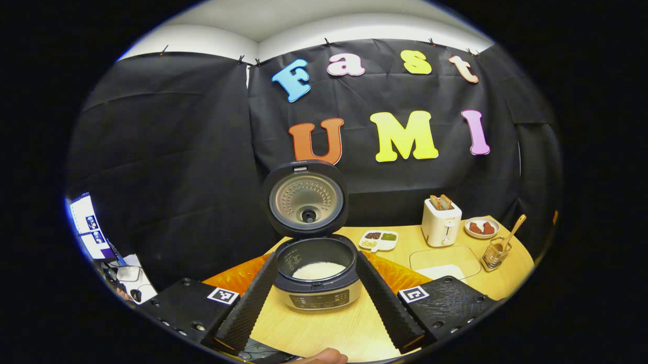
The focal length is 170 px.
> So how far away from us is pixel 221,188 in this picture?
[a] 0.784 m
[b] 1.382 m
a
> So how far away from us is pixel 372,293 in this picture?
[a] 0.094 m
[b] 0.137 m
a
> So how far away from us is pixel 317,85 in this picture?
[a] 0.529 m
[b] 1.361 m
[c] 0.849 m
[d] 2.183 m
c
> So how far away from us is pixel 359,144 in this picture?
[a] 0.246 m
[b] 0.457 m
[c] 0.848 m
c
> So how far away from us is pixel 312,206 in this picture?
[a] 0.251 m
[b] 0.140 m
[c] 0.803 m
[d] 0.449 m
d
